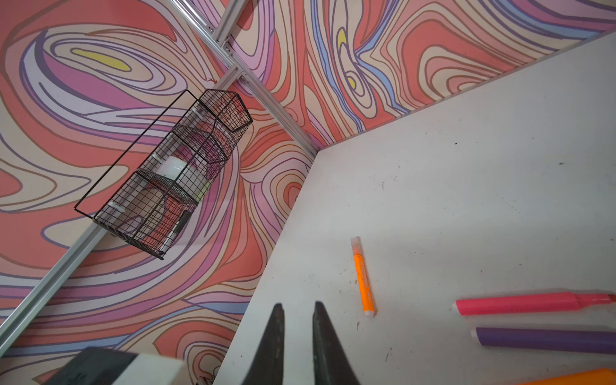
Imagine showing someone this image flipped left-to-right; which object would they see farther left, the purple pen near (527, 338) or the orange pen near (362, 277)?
the purple pen
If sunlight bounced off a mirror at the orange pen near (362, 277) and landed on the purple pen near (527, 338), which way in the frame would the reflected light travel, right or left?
right
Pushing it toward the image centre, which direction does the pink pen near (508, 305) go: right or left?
left
